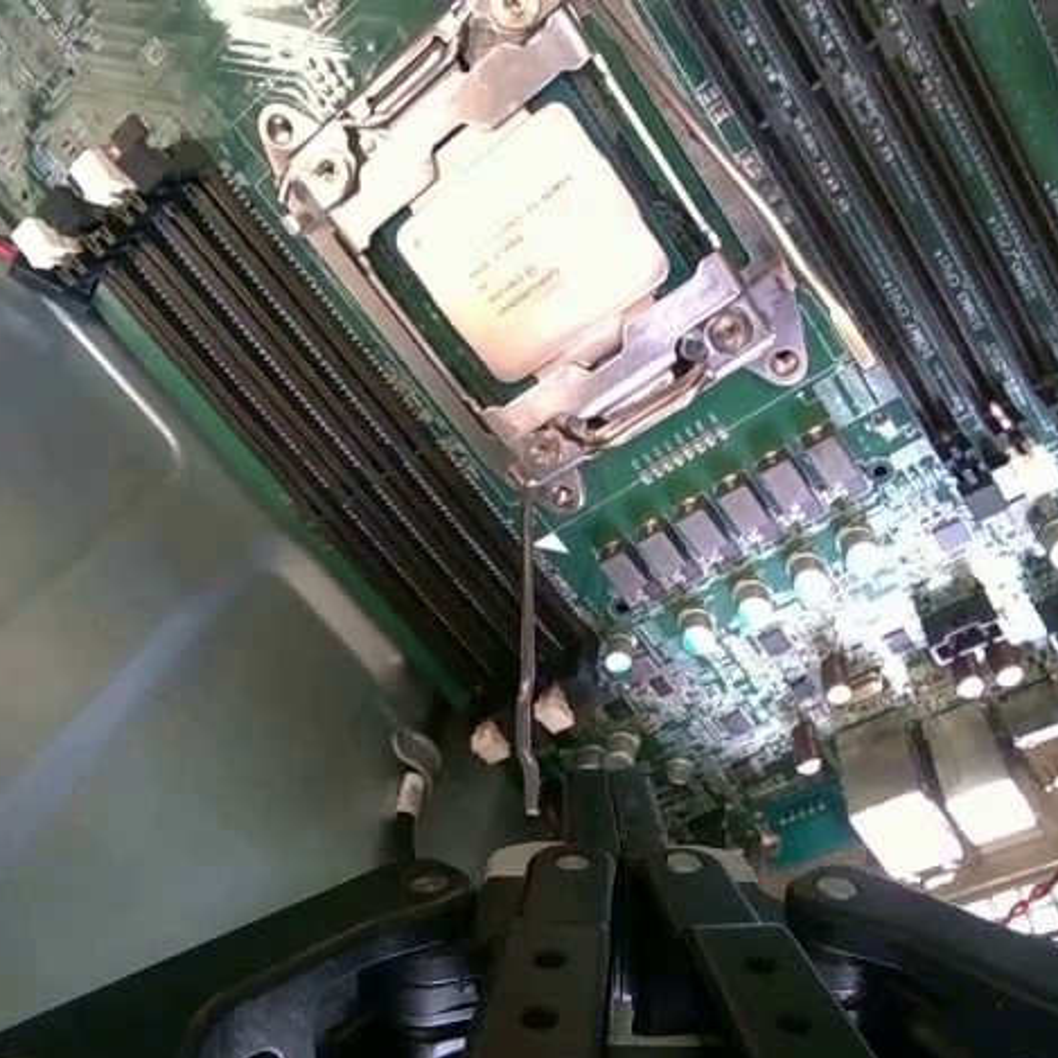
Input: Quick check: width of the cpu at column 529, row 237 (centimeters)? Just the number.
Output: 4.3
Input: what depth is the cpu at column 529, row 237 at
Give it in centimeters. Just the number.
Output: 17.0
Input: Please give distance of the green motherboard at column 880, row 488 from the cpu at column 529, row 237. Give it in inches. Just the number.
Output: 3.6
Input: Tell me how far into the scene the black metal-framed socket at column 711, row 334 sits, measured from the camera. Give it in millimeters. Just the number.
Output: 175
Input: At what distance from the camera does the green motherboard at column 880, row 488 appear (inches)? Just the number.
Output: 7.5
